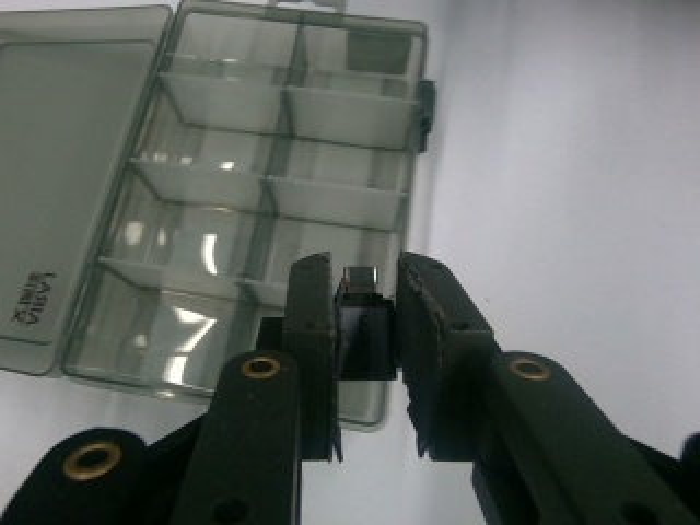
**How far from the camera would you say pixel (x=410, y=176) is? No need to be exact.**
216 mm

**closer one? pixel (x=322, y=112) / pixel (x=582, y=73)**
pixel (x=322, y=112)

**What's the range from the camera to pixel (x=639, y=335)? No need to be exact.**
238 mm

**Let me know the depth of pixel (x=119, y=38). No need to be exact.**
268 mm

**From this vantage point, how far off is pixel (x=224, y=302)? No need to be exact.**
234 mm

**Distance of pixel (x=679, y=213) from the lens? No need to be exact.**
259 mm

